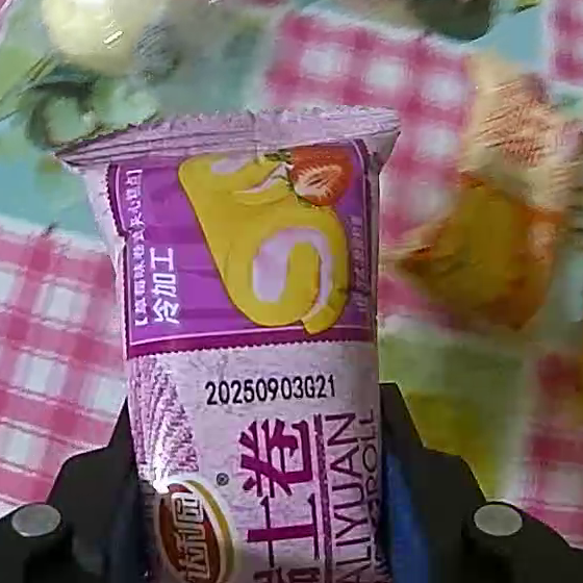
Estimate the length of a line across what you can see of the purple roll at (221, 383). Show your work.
Physical span ≈ 3.9 cm
Opposite edges: (127, 387), (378, 377)
Apparent span = √((378 - 127)² + (387 - 377)²) = 251 px
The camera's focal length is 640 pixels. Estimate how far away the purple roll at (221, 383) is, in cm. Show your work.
Distance = focal length · physical span / apparent span = 640 · 3.9 / 251 = 9.9 cm
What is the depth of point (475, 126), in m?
0.212
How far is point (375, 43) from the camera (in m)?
0.262
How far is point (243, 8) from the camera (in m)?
0.267
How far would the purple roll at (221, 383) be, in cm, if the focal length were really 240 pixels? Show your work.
Distance = focal length · physical span / apparent span = 240 · 3.9 / 251 = 3.7 cm
